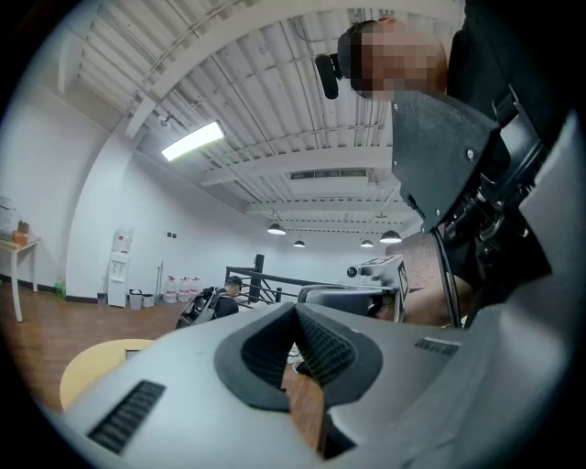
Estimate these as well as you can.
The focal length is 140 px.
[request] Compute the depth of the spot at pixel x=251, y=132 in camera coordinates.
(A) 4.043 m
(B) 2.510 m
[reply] B
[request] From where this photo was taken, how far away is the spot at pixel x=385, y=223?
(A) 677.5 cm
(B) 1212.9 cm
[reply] A
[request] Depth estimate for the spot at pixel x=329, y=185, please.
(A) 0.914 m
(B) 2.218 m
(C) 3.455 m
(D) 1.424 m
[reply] C
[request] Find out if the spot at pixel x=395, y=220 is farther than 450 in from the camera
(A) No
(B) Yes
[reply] A
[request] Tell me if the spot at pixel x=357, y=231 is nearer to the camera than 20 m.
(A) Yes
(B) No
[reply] A
